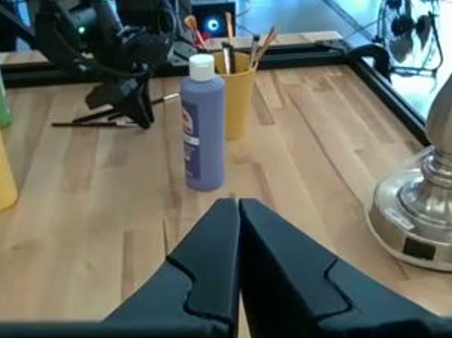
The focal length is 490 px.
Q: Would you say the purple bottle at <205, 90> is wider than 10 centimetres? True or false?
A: false
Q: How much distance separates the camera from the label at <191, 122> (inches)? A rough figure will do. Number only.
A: 22
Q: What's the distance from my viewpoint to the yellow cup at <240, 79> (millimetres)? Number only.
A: 640
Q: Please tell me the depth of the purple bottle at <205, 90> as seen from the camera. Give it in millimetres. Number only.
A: 524
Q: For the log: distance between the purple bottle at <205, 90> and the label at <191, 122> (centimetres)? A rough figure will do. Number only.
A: 5
